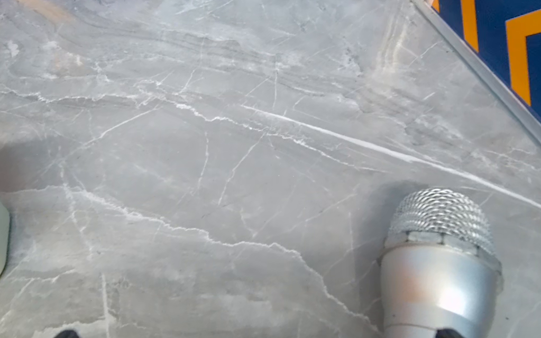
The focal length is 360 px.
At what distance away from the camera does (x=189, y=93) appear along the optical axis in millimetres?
273

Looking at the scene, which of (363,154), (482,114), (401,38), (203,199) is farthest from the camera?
(401,38)

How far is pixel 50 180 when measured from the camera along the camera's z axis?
21.8 centimetres

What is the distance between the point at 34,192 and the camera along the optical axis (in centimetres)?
21.3

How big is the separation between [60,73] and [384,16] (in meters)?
0.304

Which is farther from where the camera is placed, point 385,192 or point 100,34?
point 100,34

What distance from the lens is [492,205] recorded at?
223 mm

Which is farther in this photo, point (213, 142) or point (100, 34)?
point (100, 34)

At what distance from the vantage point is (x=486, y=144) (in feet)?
0.827

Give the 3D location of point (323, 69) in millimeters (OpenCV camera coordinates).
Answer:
(44, -80, 298)

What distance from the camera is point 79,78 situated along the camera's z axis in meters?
0.278

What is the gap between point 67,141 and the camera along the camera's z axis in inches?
9.36

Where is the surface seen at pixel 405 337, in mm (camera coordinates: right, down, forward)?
(50, 58, 139)

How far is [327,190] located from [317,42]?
0.155 meters

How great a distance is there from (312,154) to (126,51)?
0.188 m

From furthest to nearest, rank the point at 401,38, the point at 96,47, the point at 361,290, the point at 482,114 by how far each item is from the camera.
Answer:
the point at 401,38, the point at 96,47, the point at 482,114, the point at 361,290

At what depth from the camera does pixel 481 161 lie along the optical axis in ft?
0.798

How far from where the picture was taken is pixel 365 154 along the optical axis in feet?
0.796

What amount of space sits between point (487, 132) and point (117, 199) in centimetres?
25.5

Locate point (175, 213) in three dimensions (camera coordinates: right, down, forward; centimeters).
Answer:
(-5.6, 2.4, 20.9)

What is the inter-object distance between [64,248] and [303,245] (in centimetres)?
13.1

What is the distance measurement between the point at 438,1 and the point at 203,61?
0.329m

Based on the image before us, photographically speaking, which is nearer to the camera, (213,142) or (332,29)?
(213,142)
